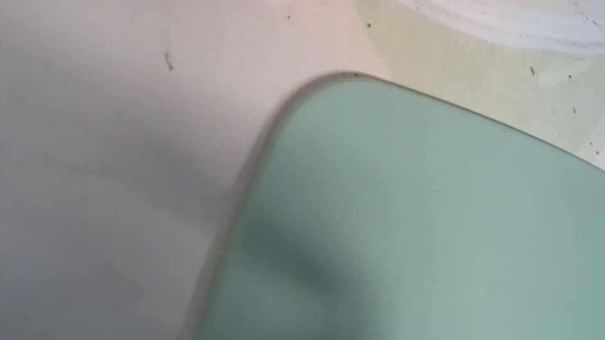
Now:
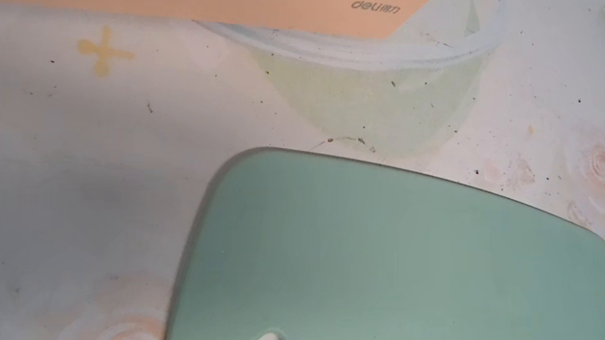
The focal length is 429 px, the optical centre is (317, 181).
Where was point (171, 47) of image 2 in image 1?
out of view
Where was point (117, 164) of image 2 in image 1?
[95, 167]
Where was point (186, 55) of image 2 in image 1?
out of view
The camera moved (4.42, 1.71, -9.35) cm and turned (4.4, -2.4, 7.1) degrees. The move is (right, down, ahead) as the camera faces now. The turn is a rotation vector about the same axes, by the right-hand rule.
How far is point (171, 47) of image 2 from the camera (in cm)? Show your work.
In image 1: out of view, so can't triangulate
Estimated depth ~ 21.1 cm
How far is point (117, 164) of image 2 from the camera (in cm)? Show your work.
In image 1: (95, 167)
Lens distortion: small
With the camera's turn undone = (95, 167) rotated by (-4.4, 2.4, -7.1) degrees = (119, 226)
Parallax in y = 226 - 164 = 62 px
Pixels from centre = 226 - 181 = 45 px
Depth = (focal length * move down - pixels from centre * move ahead) / parallax = (429 * 1.71 - 45 * (-9.35)) / 62 = (733.59 - (-420.75)) / 62 = 1154.34 / 62 = 18.6 cm
